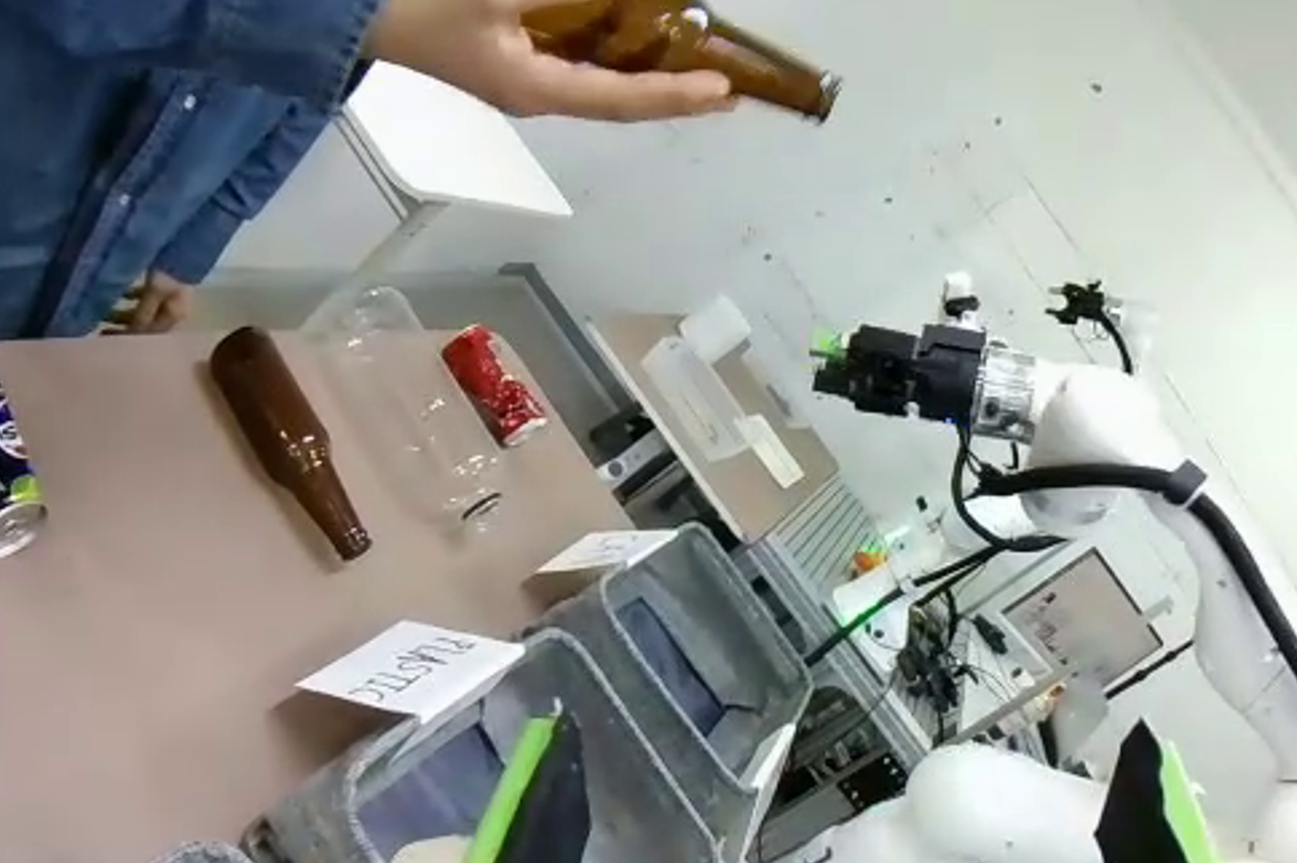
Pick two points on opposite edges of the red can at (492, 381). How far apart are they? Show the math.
Physical span: about 12.4 cm
Opposite edges: (458, 332), (524, 427)
Span in pixels = sqrt((524 - 458)^2 + (427 - 332)^2) = 116 px
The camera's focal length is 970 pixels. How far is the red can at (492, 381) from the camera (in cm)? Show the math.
Distance from the camera = focal length * physical span / span in pixels = 970 * 12.4 / 116 = 103.7 cm
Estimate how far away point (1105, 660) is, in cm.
258.2
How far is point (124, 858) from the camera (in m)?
0.395
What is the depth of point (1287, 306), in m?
2.896
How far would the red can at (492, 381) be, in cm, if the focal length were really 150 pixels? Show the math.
Distance from the camera = focal length * physical span / span in pixels = 150 * 12.4 / 116 = 16.0 cm
